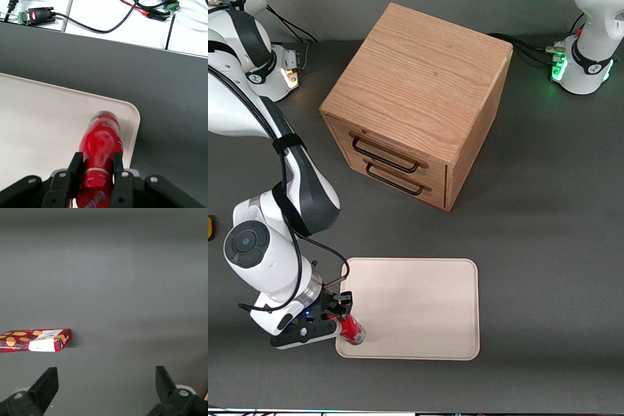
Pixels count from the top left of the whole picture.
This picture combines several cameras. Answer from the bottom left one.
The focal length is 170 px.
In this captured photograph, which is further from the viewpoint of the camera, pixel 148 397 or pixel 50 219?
pixel 148 397

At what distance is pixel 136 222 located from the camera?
0.51m

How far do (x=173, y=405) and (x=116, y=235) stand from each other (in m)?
0.52

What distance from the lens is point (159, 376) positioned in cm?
12.2

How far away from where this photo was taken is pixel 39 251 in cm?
55.3

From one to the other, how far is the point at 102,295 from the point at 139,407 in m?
0.43

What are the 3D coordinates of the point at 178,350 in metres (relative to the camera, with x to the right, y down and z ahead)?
(0.258, 0.131, 0.558)

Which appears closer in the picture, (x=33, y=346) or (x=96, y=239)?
(x=33, y=346)

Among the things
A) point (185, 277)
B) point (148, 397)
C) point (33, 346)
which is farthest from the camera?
point (148, 397)

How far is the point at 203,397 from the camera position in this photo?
61.1 cm

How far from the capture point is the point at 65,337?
20.80 inches

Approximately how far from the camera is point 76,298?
1.850ft

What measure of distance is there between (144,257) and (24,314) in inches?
17.29

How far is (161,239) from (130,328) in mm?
298

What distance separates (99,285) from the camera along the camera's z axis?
551 mm

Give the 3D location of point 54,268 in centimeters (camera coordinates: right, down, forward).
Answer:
(-15.9, -14.1, 55.6)

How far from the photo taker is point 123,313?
0.56 metres
